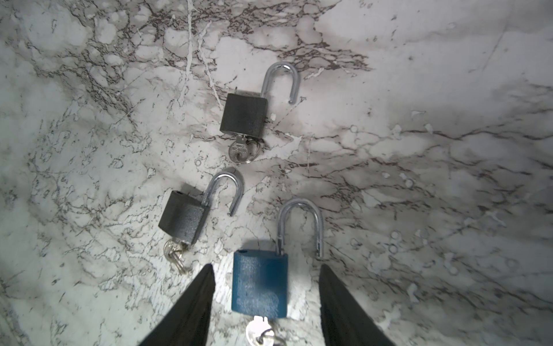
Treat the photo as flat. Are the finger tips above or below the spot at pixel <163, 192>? Below.
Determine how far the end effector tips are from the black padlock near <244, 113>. Around 10.1 cm.
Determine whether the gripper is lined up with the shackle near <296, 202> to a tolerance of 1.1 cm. No.
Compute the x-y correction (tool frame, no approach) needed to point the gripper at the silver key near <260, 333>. Left 0.4 cm, down 7.0 cm.
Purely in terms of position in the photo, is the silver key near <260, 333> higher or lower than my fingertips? Lower.
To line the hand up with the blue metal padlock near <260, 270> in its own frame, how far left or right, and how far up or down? Left 0.4 cm, down 2.6 cm.
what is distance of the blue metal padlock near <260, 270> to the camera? Around 12.6 cm.
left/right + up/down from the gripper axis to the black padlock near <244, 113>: Left 1.5 cm, up 5.6 cm.
